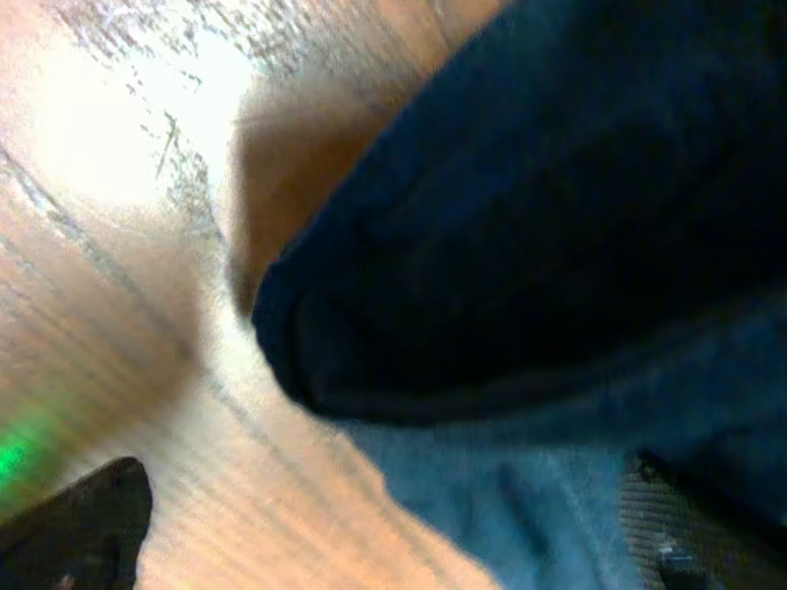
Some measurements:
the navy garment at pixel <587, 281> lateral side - right
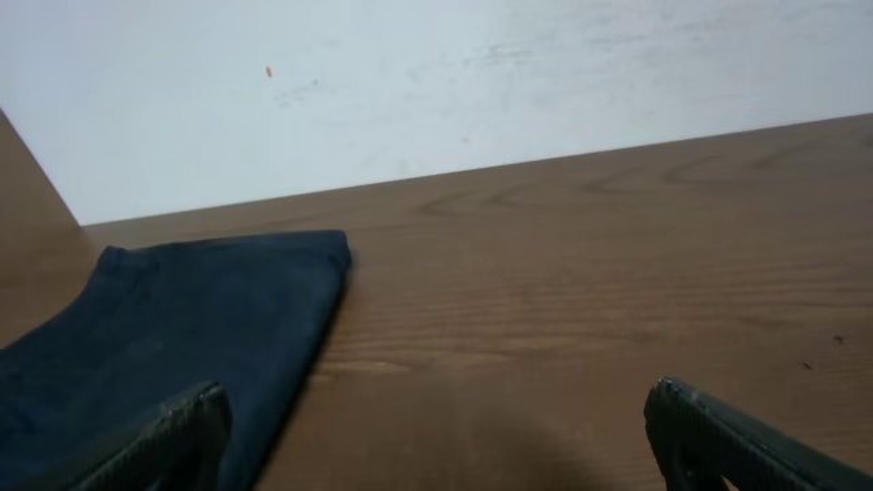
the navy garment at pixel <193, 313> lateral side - left
